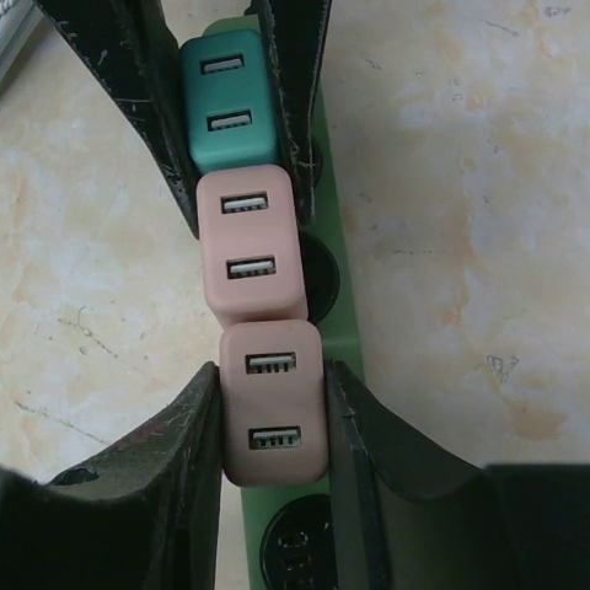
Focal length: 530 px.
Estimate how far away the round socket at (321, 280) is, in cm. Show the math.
Real span ≈ 2.7 cm
Endpoints: (317, 239), (326, 315)
Apparent span = √((326 − 317)² + (315 − 239)²) = 77 px
Distance = focal length × real span ÷ apparent span = 530 × 2.7 ÷ 77 = 18.6 cm
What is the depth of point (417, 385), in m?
0.213
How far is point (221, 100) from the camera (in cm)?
14.7
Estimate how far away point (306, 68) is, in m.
0.128
